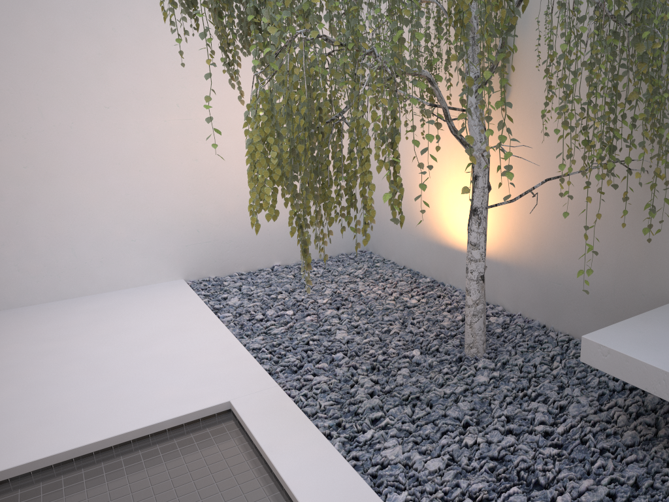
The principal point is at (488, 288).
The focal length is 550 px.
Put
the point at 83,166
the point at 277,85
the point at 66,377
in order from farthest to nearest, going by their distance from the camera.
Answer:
the point at 83,166 → the point at 66,377 → the point at 277,85

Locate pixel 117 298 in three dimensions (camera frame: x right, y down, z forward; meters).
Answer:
(-2.48, 0.07, 3.67)

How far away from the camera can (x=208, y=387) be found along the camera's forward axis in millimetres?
2485

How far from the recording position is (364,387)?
254 cm

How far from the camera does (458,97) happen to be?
3.47 meters

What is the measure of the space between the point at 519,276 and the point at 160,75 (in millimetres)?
2780

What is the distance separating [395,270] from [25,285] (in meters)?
2.36

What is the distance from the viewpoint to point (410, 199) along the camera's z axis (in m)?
4.16

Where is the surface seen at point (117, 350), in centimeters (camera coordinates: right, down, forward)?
(-195, 32, 289)

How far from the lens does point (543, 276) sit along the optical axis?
124 inches

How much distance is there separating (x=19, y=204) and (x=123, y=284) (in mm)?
754

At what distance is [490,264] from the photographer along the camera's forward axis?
3.53 m

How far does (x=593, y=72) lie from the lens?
2.40 meters

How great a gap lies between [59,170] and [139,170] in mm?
430

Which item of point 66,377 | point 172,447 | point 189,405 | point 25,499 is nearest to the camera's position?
point 25,499

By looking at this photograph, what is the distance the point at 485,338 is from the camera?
2.84m

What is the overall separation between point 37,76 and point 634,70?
11.4 feet

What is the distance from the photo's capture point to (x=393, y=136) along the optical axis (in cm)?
159

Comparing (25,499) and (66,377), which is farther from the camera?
(66,377)

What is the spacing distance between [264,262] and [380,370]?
2.23 m

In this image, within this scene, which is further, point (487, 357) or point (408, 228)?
point (408, 228)

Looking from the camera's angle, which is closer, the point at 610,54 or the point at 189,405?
the point at 610,54

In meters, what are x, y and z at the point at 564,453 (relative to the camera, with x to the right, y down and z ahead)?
(0.29, 0.61, 2.03)
